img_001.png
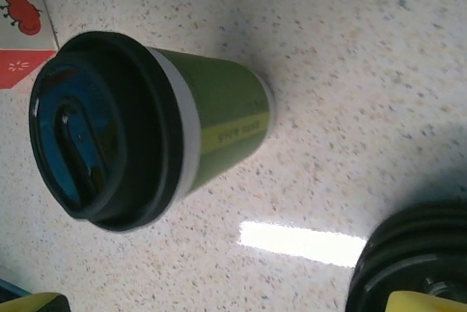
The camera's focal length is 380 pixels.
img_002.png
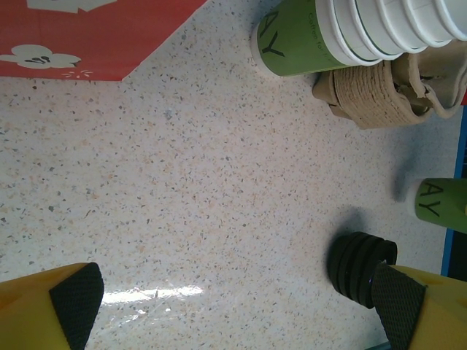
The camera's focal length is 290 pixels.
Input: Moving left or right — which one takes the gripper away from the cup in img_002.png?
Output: left
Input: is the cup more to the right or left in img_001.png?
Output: left
